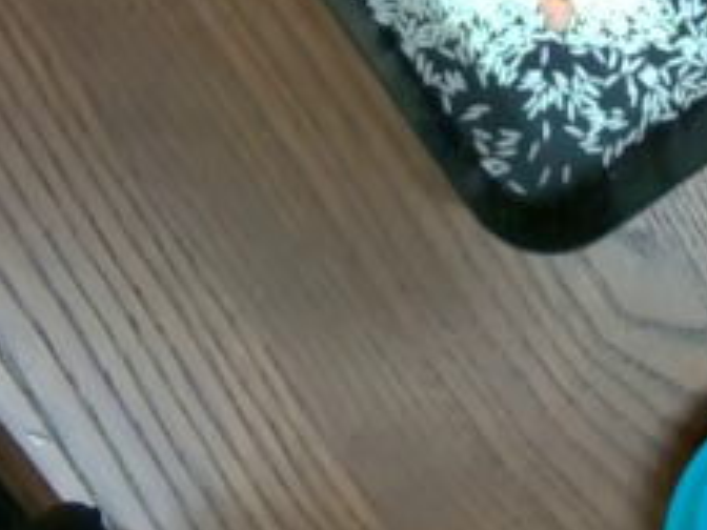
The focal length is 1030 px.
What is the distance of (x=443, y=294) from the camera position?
1.057ft

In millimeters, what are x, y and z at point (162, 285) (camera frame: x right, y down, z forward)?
(-54, 6, 327)

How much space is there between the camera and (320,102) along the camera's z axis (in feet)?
1.03

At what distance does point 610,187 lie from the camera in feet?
1.01

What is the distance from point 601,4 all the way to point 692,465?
5.86 inches

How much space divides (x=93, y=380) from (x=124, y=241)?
0.04 metres

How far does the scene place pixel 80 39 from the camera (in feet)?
1.04

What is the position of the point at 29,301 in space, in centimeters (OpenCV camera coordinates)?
(-9.1, 1.0, 33.1)

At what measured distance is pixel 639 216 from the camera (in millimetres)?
314

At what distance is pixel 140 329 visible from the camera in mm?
330

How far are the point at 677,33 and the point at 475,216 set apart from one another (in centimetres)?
8.4

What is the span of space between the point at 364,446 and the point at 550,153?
0.11 metres

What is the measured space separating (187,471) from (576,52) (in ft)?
0.57

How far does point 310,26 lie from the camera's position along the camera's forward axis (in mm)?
311

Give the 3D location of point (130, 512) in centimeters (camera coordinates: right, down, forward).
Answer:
(-6.4, 7.4, 33.9)

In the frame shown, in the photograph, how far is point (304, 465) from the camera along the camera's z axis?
33.4 cm

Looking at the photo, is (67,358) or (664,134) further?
(67,358)

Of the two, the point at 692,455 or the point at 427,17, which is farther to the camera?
the point at 692,455

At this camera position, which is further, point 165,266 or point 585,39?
point 165,266

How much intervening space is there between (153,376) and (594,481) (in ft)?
0.46

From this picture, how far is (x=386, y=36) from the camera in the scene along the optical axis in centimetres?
30.7
